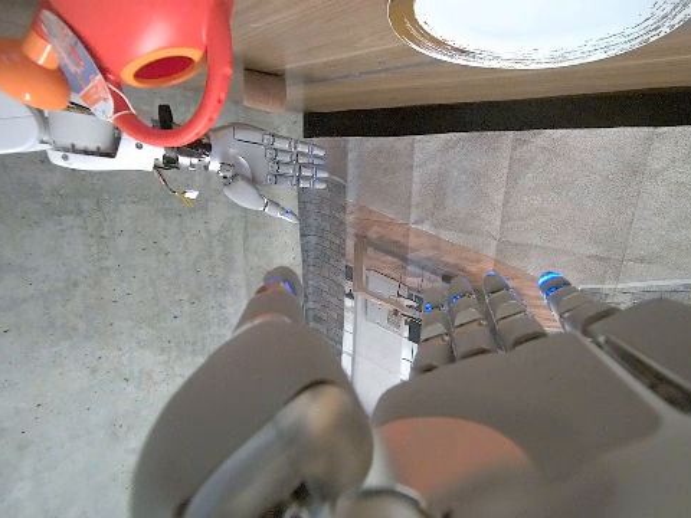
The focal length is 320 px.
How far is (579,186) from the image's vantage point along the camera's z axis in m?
0.51

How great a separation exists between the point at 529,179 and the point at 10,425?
4.053 ft

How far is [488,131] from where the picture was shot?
24.84 inches

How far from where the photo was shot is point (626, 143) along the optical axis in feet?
1.49

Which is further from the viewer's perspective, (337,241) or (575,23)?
(337,241)

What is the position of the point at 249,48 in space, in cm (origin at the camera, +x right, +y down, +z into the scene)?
(-14.1, -29.7, 53.2)

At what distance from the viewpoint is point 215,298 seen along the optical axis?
111.0 cm

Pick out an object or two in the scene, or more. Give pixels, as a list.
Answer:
- watering can (146, 65)
- plate (540, 16)

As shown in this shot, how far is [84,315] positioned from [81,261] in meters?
0.13

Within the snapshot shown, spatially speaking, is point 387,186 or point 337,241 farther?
point 337,241

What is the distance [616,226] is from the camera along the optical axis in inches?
18.69

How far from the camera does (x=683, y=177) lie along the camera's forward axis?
41.2cm

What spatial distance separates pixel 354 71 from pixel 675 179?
20.97 inches

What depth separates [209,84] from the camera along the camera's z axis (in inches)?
11.63

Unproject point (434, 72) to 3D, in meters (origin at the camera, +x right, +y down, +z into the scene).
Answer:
(0.148, -0.279, 0.518)

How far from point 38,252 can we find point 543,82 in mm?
1061

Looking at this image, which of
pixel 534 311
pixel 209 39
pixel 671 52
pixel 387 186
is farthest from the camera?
pixel 387 186

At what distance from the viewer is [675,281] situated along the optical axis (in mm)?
425
